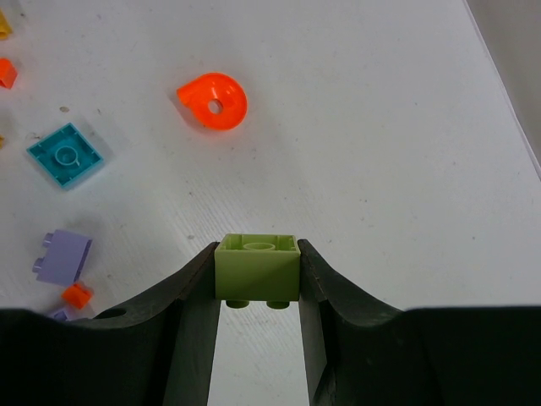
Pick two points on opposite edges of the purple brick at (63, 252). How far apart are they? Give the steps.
Real span ~ 3.2 cm
Edges: (52, 283), (71, 231)
Span in pixels = sqrt((71 - 52)**2 + (283 - 231)**2) = 55 px
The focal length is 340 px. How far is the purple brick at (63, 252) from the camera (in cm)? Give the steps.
Depth = focal length * real span / span in pixels = 340 * 3.2 / 55 = 19.8 cm
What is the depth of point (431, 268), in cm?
36.5
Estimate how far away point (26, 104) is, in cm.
22.8
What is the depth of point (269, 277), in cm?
12.2
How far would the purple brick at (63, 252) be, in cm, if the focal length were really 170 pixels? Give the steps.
Depth = focal length * real span / span in pixels = 170 * 3.2 / 55 = 9.9 cm
